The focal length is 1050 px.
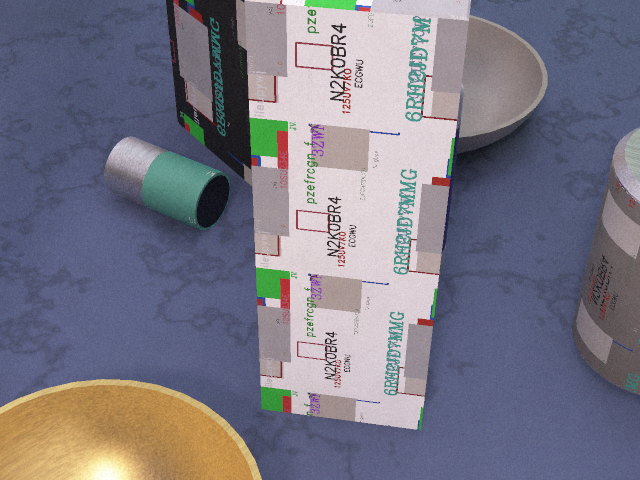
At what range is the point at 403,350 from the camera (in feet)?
1.429

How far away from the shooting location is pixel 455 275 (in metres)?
0.544

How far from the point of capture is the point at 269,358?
45.2 centimetres

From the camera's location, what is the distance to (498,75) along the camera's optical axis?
0.658 metres

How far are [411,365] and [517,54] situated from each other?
0.282 metres

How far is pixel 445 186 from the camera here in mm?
376

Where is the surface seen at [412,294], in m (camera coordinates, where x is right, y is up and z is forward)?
(0.036, -0.021, 0.413)

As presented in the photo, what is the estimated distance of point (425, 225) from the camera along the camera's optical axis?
389mm

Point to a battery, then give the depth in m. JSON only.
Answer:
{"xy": [167, 182], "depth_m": 0.553}

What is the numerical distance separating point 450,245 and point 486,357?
0.080m

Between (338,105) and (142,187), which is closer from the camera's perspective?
(338,105)

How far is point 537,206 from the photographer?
0.586 m

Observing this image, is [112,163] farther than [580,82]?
No

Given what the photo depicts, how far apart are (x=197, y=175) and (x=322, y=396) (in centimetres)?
15.0

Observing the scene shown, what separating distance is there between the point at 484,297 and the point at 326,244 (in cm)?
15.4

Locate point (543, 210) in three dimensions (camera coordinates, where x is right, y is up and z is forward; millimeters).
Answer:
(124, 16, 583)

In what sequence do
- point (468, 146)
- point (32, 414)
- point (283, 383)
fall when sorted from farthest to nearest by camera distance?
1. point (468, 146)
2. point (283, 383)
3. point (32, 414)

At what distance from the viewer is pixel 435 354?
50.3cm
